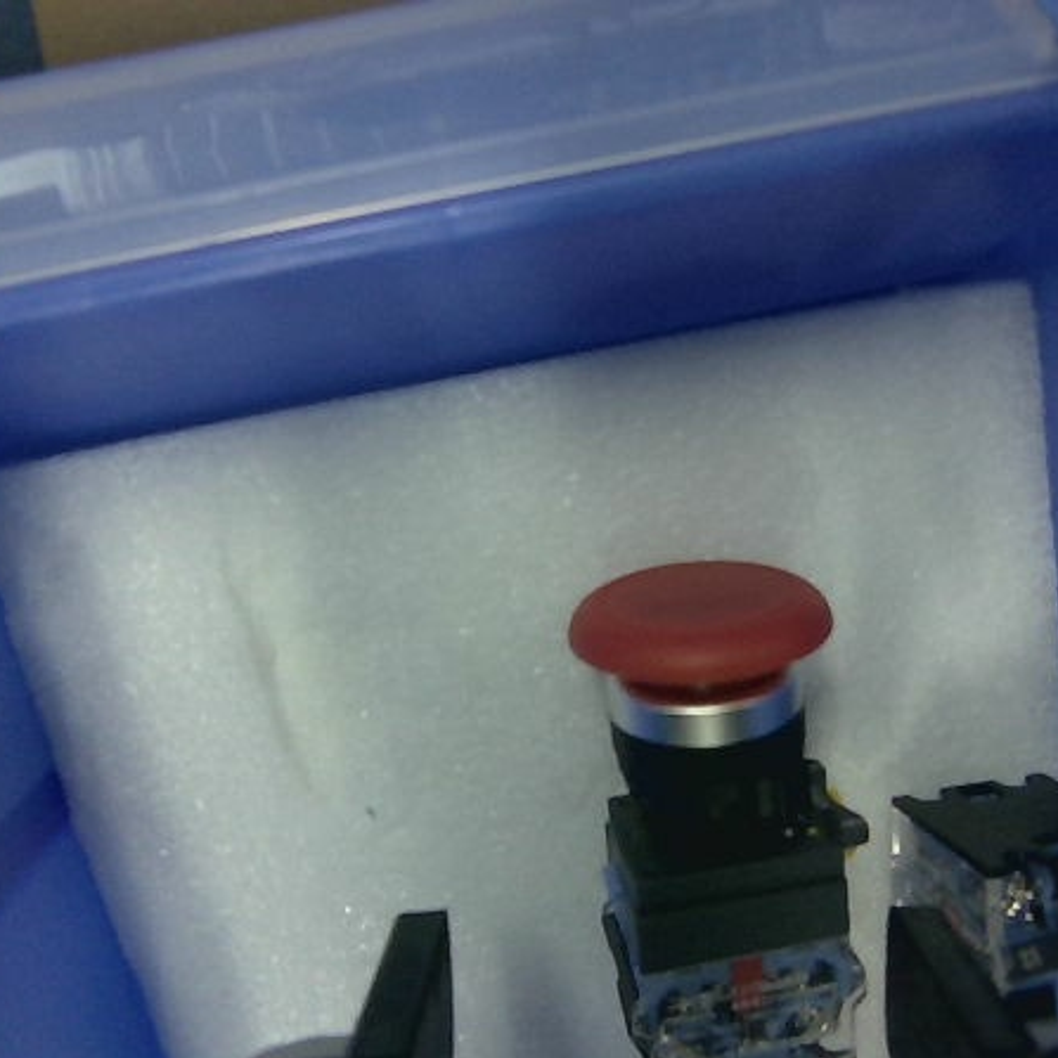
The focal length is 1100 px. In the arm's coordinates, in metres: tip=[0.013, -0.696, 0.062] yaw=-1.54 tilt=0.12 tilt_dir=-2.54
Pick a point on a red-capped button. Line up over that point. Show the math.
Red-capped button: pixel (701, 626)
Spot straight below the gripper: (664, 962)
Offset right in the image ≈ 0.006 m
Offset up in the image ≈ 0.051 m
Image right, in the arm's axes = (cos(yaw), sin(yaw)) = (cos(-1.54), sin(-1.54)) = (0.031, -1.000)
Image up, in the arm's axes = (-sin(yaw), cos(yaw)) = (1.000, 0.031)
Move = offset right × image right + offset up × image up = 0.006 × (0.031, -1.000) + 0.051 × (1.000, 0.031) = (0.051, -0.004) m
New position = tip + move = (0.013, -0.696) + (0.051, -0.004) = (0.064, -0.700) m
Length of the move = √(0.051² + (-0.004)²) = 0.051 m
Lined up already (within 0.02 m)? 0.051 ≥ 0.02, so no
